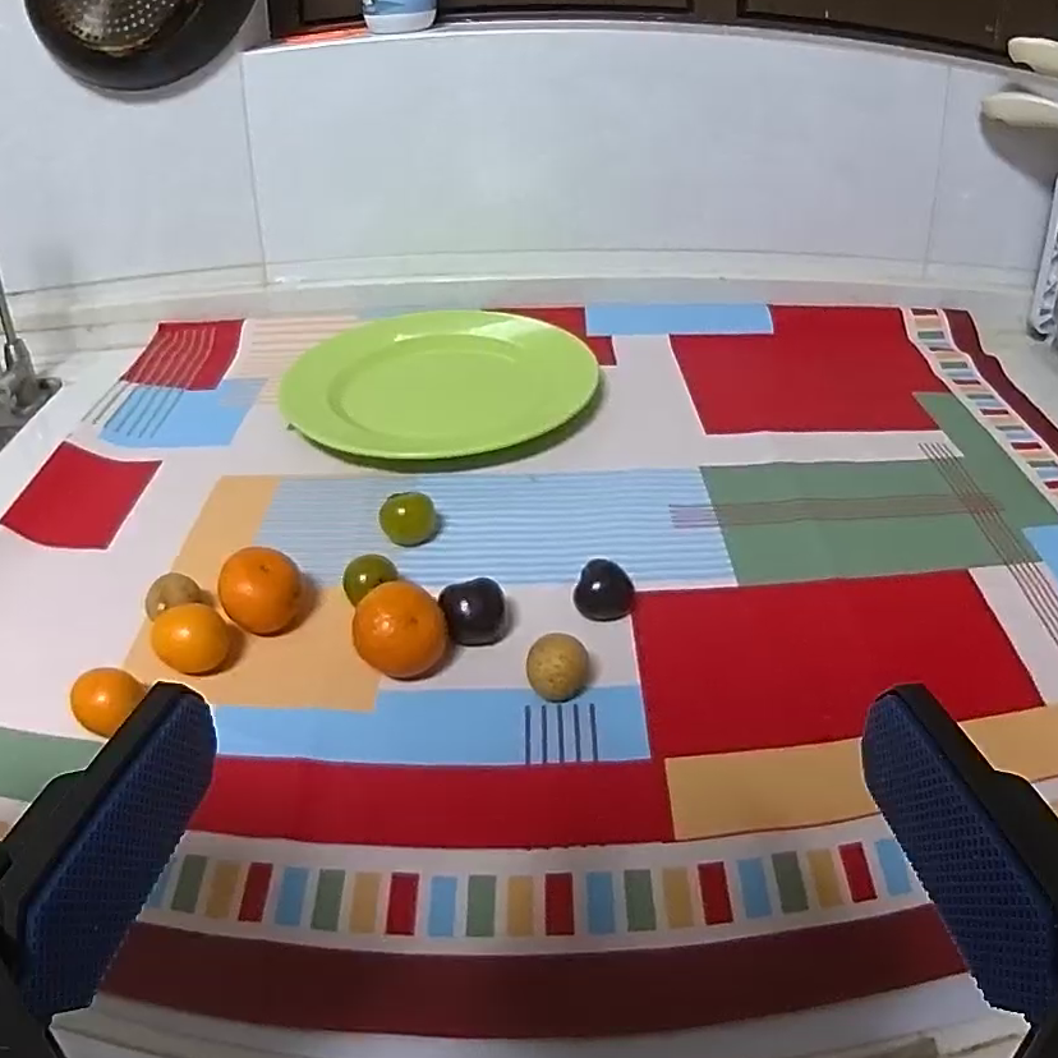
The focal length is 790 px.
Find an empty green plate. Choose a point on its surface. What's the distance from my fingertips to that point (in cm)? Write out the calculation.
Where the fingertips would meet: at (546, 670), depth ≈ 12.9 cm
Empty green plate: at (440, 383), depth ≈ 55.3 cm
Forward = object depth - fingertip depth = 55.3 - 12.9 = 42.4 cm
Right of the fingertips ≈ -7.2 cm
Down from the fingertips ≈ -8.6 cm
Straight-line distance = √(forward² + right² + down²) = √(42.4² + (-7.2)² + (-8.6)²) = 43.9 cm
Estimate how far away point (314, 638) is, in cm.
34.8
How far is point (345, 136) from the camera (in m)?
0.583
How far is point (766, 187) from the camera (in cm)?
61.0
